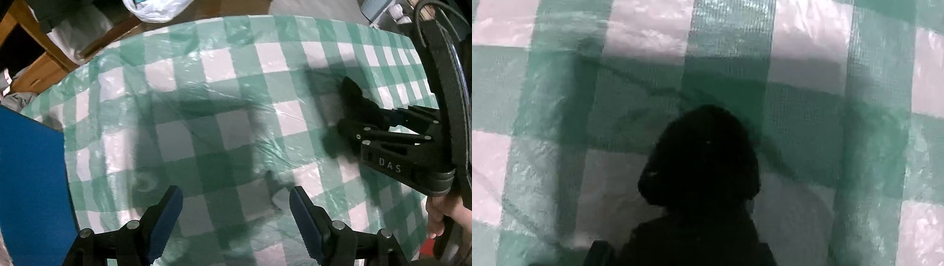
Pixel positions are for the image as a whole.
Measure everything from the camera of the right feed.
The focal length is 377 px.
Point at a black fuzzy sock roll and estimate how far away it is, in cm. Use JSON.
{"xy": [694, 227], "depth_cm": 10.1}
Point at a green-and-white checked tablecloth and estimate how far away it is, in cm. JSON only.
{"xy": [499, 7], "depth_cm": 13.1}
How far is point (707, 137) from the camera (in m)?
0.111
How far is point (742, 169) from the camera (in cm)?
11.1
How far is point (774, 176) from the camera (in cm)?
12.6
